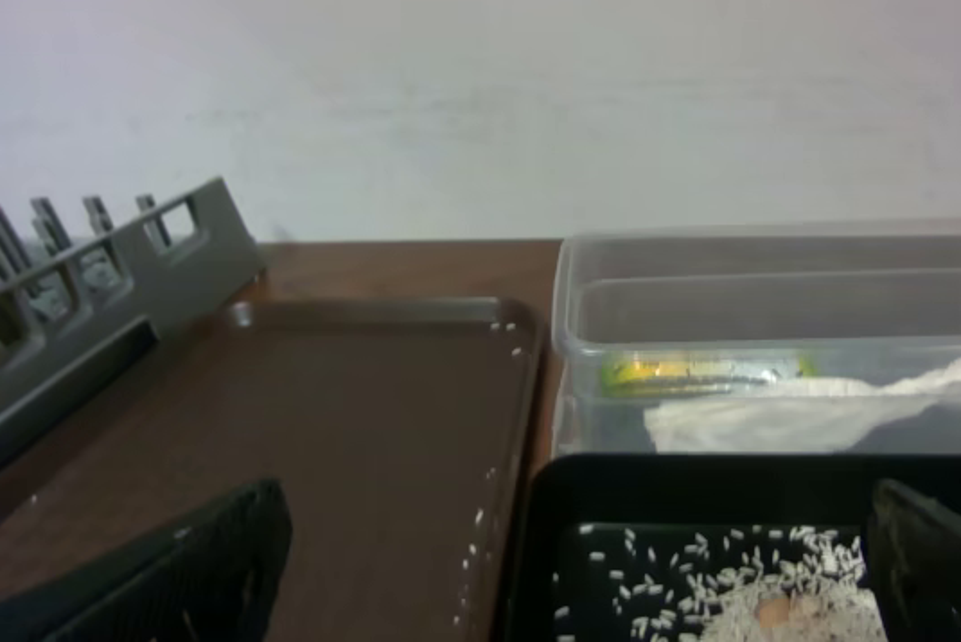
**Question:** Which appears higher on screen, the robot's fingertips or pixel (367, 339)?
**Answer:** pixel (367, 339)

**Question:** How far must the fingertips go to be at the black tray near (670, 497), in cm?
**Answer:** ~20.8 cm

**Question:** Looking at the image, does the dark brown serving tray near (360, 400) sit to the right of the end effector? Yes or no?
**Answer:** no

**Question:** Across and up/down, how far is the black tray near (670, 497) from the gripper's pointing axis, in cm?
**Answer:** right by 5.0 cm, down by 13.1 cm

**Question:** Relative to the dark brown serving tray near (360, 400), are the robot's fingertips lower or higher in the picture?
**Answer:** lower

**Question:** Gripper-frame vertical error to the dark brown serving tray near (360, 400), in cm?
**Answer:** down by 14.5 cm

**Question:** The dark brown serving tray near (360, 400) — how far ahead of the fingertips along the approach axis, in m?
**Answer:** ~0.263 m

